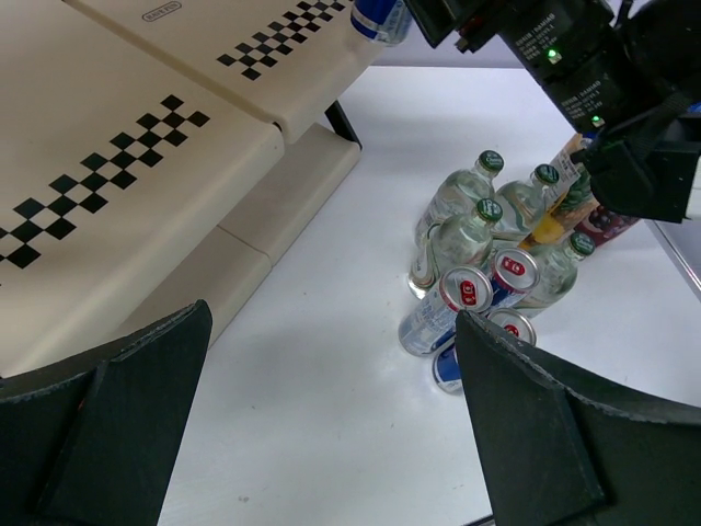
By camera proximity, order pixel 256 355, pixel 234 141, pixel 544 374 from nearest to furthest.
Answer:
pixel 544 374 → pixel 234 141 → pixel 256 355

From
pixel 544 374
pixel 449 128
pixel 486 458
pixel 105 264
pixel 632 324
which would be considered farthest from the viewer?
pixel 449 128

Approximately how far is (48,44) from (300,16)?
21.2cm

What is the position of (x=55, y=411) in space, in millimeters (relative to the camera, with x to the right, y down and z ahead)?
(-50, 25, 72)

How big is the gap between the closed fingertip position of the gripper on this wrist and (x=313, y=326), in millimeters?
355

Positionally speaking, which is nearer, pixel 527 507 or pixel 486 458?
pixel 527 507

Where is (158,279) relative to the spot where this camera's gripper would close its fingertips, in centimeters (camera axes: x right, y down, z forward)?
(-11.2, -0.9, 11.5)

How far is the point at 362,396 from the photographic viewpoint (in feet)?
1.545

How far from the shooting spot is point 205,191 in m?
0.283

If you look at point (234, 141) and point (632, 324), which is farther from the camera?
point (632, 324)

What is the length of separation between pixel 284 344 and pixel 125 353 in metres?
0.390

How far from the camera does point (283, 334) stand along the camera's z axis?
0.485 m

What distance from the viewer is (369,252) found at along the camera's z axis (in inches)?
22.29

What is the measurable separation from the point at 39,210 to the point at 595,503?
0.302 meters

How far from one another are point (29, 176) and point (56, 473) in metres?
0.260

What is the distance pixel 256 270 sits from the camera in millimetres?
493

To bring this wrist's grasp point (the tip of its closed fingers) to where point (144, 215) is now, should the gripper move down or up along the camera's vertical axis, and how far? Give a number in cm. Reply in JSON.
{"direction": "up", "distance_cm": 4.9}

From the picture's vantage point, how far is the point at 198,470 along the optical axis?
402 mm

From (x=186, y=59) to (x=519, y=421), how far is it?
14.19 inches

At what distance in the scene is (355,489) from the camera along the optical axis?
424mm

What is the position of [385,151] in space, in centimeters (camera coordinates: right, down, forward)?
(5.6, -17.7, 66.5)

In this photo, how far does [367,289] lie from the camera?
0.538 meters

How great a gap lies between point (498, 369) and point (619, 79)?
289mm

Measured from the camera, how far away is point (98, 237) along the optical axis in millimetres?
253

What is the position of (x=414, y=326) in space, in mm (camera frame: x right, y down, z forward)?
(72, 66, 471)

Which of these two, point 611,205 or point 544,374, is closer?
point 544,374

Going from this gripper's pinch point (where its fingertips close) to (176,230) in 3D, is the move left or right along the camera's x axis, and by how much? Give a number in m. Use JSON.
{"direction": "left", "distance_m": 0.101}
